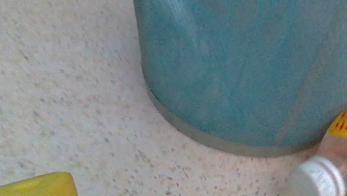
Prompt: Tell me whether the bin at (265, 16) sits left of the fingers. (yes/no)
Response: no

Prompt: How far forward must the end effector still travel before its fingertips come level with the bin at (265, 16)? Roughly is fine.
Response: 0.08 m

